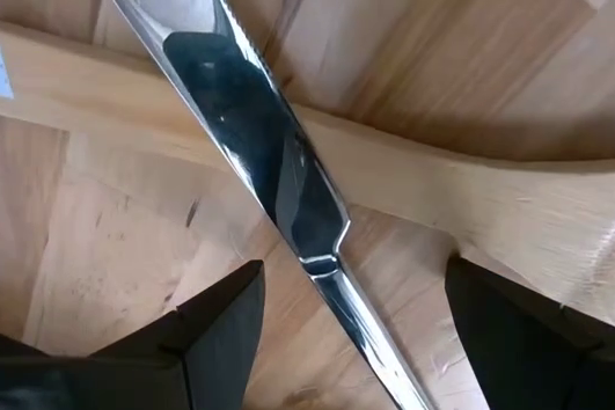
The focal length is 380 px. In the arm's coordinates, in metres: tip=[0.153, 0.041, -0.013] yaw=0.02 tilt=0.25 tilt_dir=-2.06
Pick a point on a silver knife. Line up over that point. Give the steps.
Silver knife: at (192, 35)
Spot straight below the gripper: (365, 274)
Offset right in the picture ≈ -0.037 m
Offset up in the picture ≈ 0.064 m
Picture right, in the arm's axes = (cos(yaw), sin(yaw)) = (cos(0.02), sin(0.02)) = (1.000, 0.020)
Picture up, in the arm's axes = (-sin(yaw), cos(yaw)) = (-0.020, 1.000)
Move = offset right × picture right + offset up × picture up = -0.037 × (1.000, 0.020) + 0.064 × (-0.020, 1.000) = (-0.038, 0.063) m
Goal = tip + move = (0.153, 0.041) + (-0.038, 0.063) = (0.115, 0.104) m
Distance to move = √((-0.038)² + 0.063²) = 0.074 m
Lined up before the move (within 0.02 m)? 0.074 ≥ 0.02, so no
